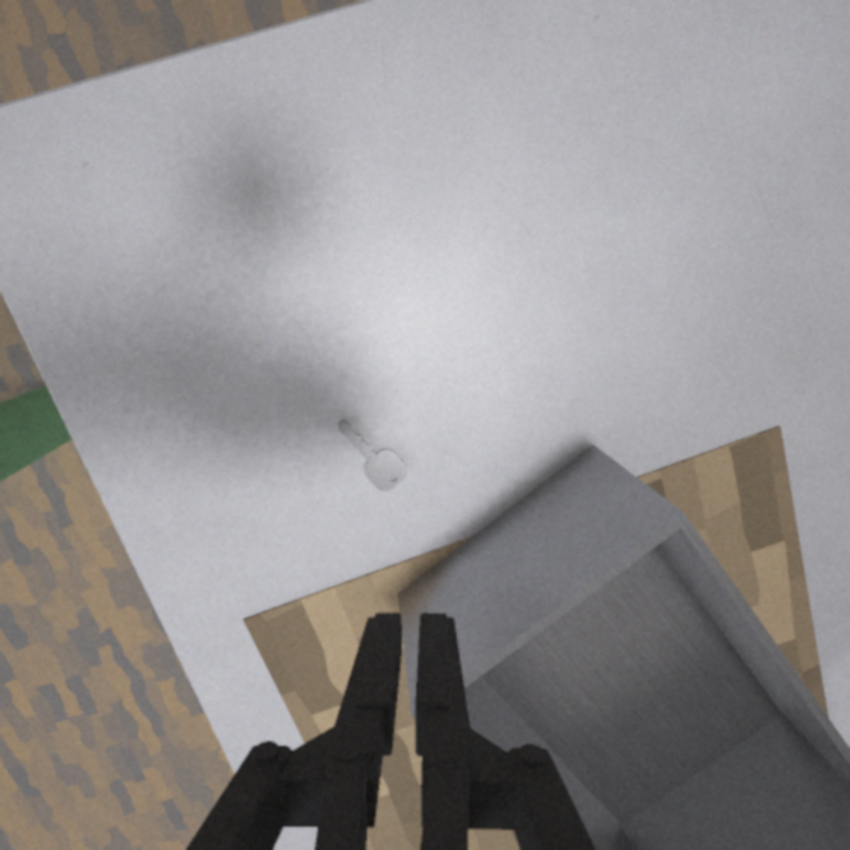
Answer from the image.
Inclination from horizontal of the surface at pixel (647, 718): 0°
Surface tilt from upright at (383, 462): 89°
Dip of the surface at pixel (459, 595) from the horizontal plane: 90°
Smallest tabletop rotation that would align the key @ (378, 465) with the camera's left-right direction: 50°
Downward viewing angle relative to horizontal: 74°
